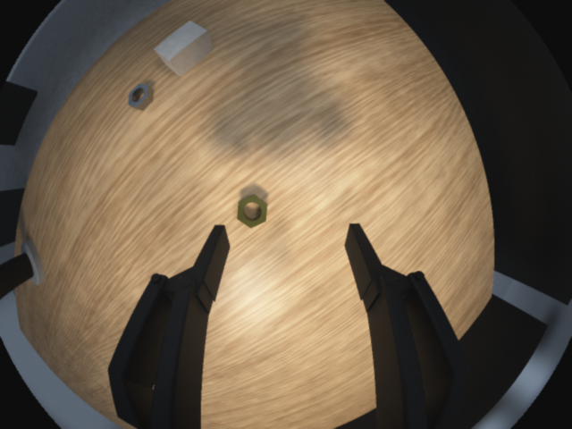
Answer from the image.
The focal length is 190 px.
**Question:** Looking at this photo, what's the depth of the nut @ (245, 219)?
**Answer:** about 6.5 in

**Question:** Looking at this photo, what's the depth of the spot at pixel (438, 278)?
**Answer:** about 9.3 in

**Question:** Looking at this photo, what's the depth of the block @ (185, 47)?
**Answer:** about 4.4 in

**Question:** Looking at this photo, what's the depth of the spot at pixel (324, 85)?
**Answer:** about 6.6 in

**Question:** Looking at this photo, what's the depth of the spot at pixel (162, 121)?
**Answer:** about 6.0 in

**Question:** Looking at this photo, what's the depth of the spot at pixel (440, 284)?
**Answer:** about 9.4 in

